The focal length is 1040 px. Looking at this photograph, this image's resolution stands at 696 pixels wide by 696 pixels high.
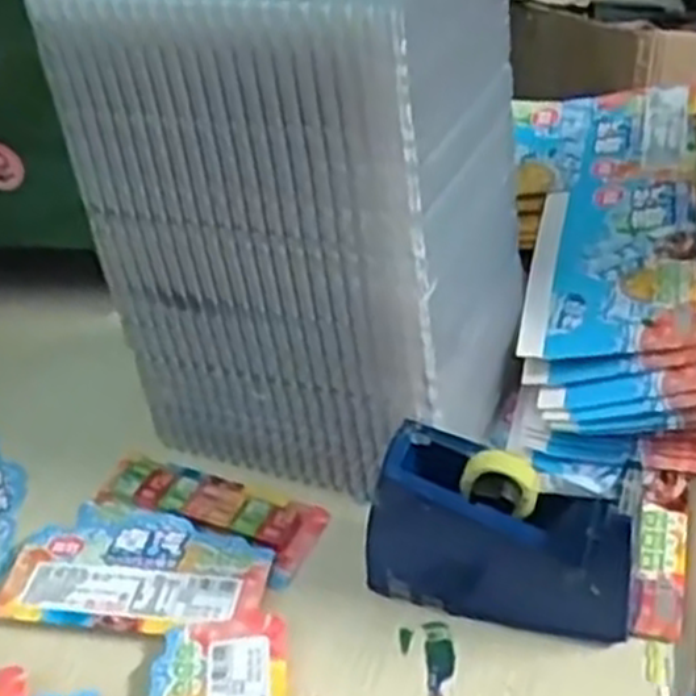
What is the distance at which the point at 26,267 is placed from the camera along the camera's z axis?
799mm

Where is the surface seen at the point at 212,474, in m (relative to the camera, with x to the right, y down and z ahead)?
(-0.085, 0.079, 0.654)

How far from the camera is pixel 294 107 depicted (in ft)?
1.540

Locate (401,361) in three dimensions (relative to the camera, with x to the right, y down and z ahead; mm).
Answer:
(27, 7, 533)

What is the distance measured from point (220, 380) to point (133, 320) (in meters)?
0.061

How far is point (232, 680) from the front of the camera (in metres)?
0.521

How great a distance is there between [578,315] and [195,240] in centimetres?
25.0

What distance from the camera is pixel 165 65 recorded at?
48.4cm

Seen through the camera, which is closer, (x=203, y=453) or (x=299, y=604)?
(x=299, y=604)

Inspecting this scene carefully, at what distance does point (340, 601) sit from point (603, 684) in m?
0.139

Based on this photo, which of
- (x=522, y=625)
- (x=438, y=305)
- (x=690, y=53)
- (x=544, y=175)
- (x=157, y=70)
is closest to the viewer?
(x=157, y=70)

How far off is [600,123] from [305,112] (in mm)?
440

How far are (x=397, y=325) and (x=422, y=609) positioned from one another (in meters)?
0.153

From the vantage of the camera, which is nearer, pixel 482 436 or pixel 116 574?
pixel 116 574

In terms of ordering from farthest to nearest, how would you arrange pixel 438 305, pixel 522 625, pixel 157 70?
pixel 438 305
pixel 522 625
pixel 157 70

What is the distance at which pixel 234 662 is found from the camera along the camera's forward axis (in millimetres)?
529

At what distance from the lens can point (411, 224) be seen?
18.86 inches

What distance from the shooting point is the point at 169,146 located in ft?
1.680

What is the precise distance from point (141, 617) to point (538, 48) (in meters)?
0.741

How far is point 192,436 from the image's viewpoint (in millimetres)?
647

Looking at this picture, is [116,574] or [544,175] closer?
[116,574]

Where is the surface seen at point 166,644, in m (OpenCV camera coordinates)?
(-0.094, 0.153, 0.546)

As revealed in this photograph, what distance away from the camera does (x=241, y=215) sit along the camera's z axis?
0.520m
